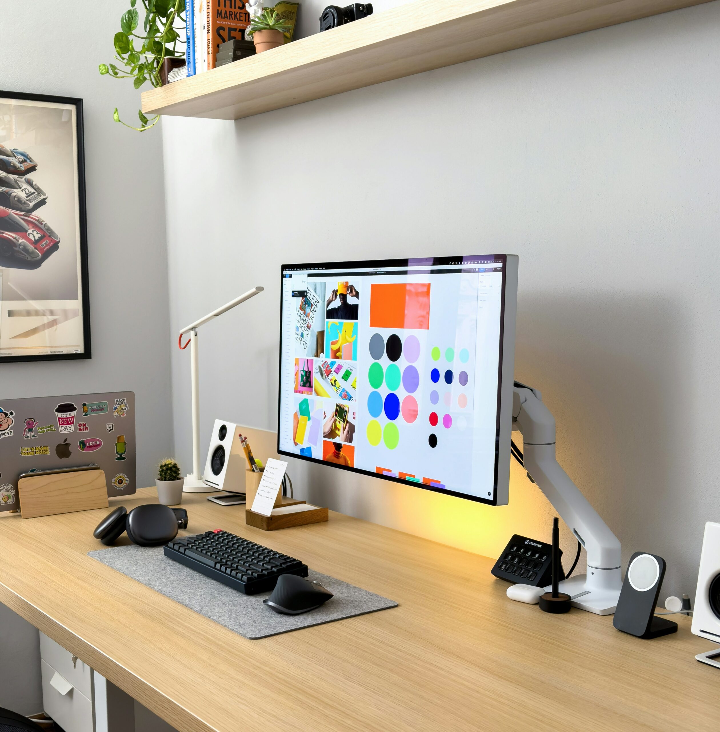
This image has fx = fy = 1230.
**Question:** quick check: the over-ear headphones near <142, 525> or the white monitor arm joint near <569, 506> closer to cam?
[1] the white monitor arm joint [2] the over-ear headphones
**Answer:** [1]

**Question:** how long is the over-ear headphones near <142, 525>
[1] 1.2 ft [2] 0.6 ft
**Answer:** [2]

